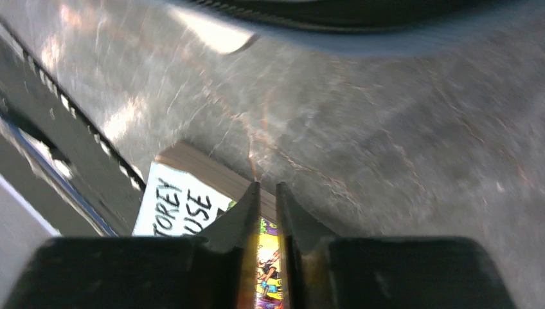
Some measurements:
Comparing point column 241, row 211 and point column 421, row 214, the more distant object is point column 421, row 214.
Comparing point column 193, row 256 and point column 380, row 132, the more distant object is point column 380, row 132.
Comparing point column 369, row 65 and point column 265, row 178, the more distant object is point column 265, row 178.
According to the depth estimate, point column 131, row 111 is 185 mm from the camera.
